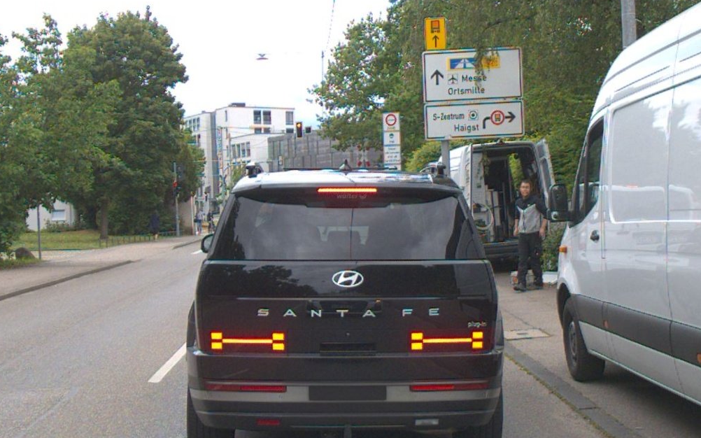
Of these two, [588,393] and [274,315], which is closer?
[274,315]

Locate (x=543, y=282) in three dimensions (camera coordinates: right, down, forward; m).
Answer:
(3.25, 1.02, 19.03)

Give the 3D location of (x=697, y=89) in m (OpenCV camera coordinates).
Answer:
(2.02, -0.72, 6.55)

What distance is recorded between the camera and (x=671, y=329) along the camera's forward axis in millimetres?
7116

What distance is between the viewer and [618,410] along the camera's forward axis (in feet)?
27.3

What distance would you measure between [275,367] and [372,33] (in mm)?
58096

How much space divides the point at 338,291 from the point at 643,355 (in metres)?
2.84

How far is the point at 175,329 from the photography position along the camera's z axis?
557 inches

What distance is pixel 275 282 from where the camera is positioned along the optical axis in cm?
597

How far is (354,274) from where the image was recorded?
19.5ft

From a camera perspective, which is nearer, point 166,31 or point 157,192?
point 166,31

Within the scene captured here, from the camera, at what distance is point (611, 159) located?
8.37 metres

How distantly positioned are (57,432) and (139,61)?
56.3 meters

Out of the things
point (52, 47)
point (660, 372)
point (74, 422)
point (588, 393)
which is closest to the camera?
point (660, 372)

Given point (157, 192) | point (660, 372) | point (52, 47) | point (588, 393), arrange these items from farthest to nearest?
1. point (157, 192)
2. point (52, 47)
3. point (588, 393)
4. point (660, 372)

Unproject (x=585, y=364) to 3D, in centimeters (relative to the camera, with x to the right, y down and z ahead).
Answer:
(198, 117, 957)

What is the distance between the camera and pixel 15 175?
32.0 m

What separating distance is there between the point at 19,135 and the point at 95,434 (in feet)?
84.7

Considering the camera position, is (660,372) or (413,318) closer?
(413,318)

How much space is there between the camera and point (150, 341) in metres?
12.9

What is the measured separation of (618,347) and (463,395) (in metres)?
2.77

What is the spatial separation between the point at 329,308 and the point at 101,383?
15.4 feet

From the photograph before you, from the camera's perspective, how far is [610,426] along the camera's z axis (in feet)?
25.7
